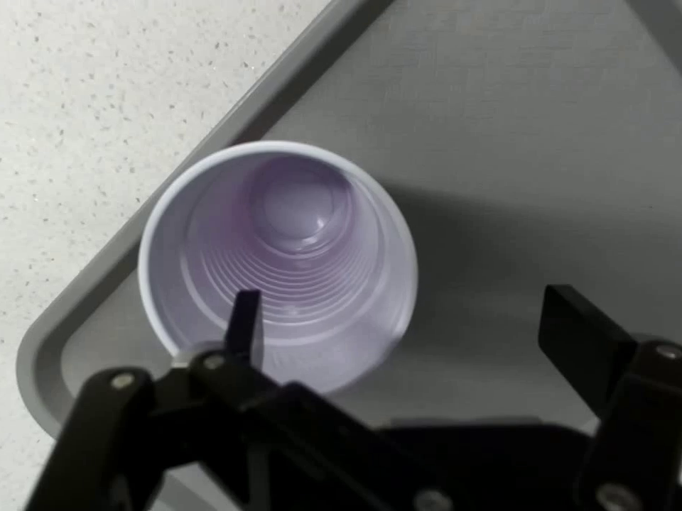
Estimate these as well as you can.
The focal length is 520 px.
The distance from the camera to the surface at (59, 250) is 29.1 centimeters.
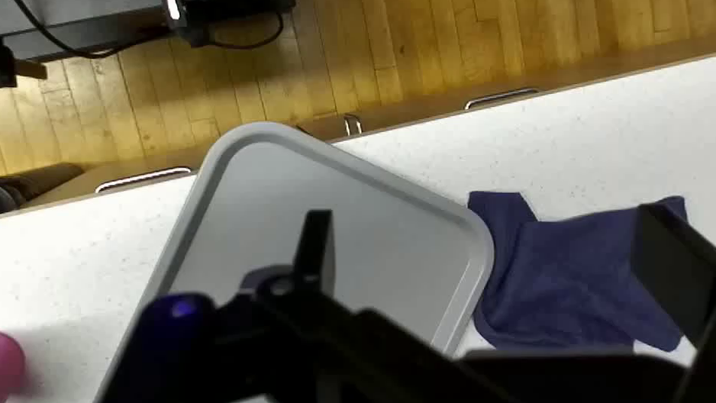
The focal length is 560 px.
The distance from the camera to the surface at (524, 169) is 58.2 centimeters.
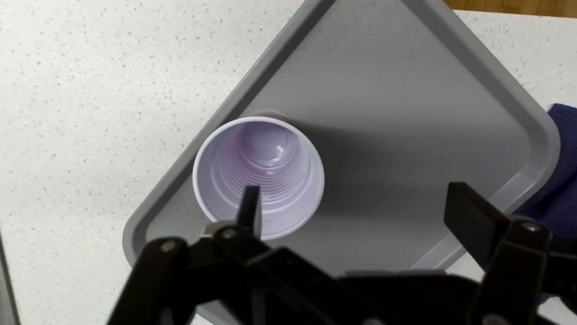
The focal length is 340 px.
The distance from the camera to the surface at (228, 89) is 34.2 centimeters.
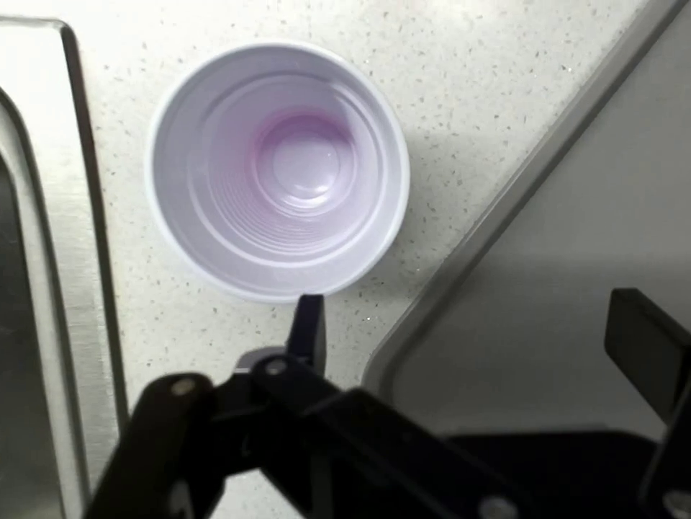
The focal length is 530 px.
The distance from the camera to the surface at (455, 357) is 32.1 centimeters.
